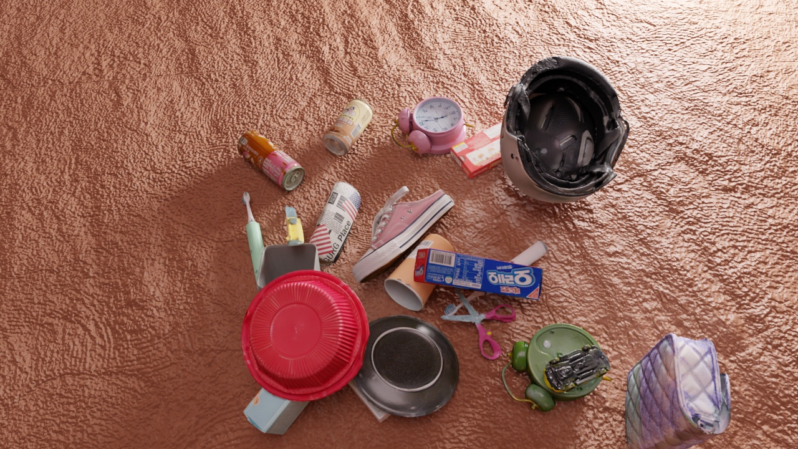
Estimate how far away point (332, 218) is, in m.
1.00
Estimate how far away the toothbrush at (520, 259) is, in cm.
98.9
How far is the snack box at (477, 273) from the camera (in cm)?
93.2
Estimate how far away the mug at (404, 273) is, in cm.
98.4
